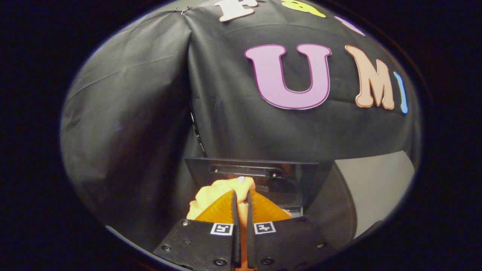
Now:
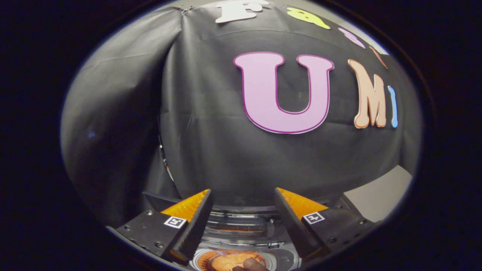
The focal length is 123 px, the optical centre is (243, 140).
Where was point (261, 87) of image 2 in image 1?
[270, 73]
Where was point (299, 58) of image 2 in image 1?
[298, 48]
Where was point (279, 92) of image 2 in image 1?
[285, 77]
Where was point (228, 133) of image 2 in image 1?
[248, 111]
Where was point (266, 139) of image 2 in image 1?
[279, 114]
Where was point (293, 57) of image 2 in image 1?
[293, 47]
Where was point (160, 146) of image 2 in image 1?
[193, 126]
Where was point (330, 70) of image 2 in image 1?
[328, 56]
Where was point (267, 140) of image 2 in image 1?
[280, 115]
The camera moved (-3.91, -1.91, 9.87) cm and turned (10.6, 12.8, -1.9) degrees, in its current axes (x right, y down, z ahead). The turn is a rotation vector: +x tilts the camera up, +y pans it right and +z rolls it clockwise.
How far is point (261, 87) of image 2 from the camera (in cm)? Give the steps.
Match in image 1: (270, 73)
Lens distortion: too large to triangulate
Depth: about 32.8 cm
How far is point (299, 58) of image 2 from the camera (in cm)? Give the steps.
Match in image 1: (298, 48)
Lens distortion: too large to triangulate
Depth: about 26.5 cm
